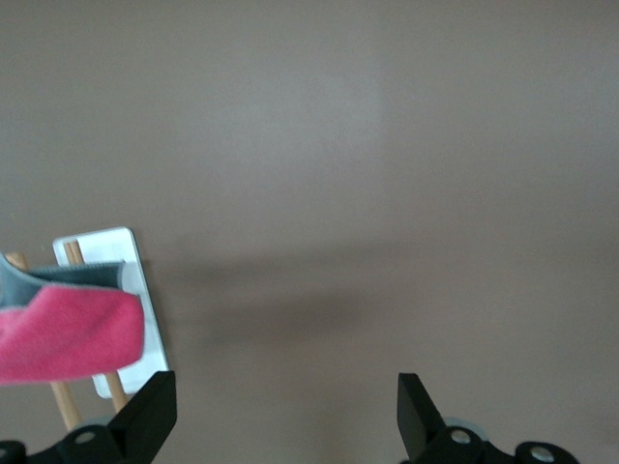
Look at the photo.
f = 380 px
Prompt: Would the gripper have to move left or right to meet the towel at <68, 333>? Use a full sentence.
Response: With respect to the fingers, the towel at <68, 333> is located on the left.

Prompt: What is the depth gap between the gripper fingertips and the towel at <68, 333>, along the approach direction only? Use a full sentence.
Response: Only counting the approach direction, the towel at <68, 333> is forward of the fingertip plane by 0.226 m.

